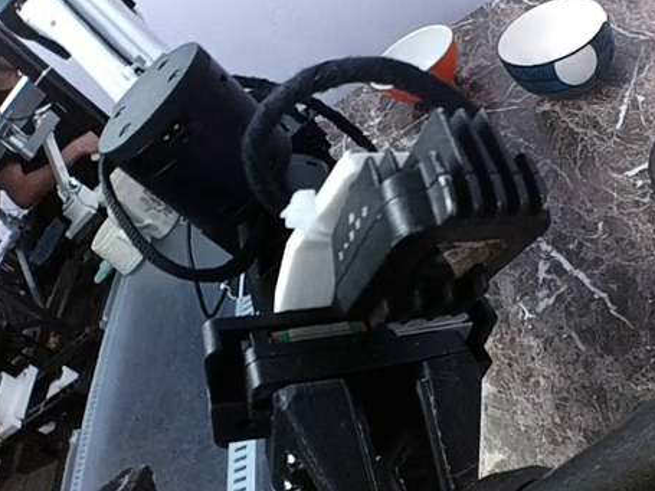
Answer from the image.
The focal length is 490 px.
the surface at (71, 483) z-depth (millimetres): 617
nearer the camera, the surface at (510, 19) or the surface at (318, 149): surface at (318, 149)
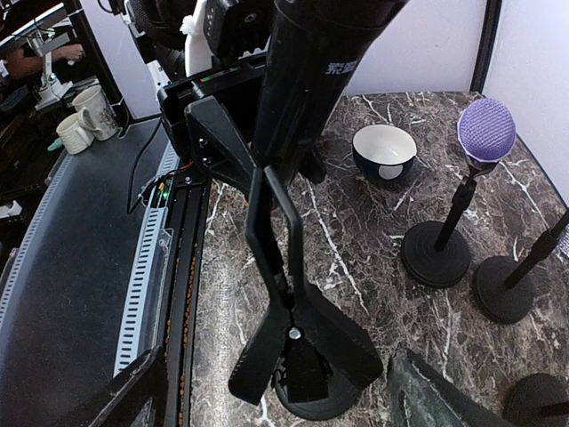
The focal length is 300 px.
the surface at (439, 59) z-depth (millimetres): 668
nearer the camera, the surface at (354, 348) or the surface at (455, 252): surface at (354, 348)
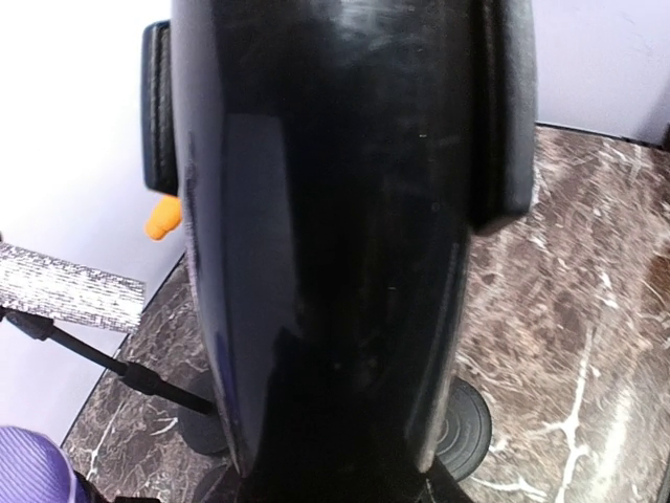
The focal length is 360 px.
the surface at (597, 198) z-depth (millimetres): 360
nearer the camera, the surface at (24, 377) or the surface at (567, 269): surface at (567, 269)
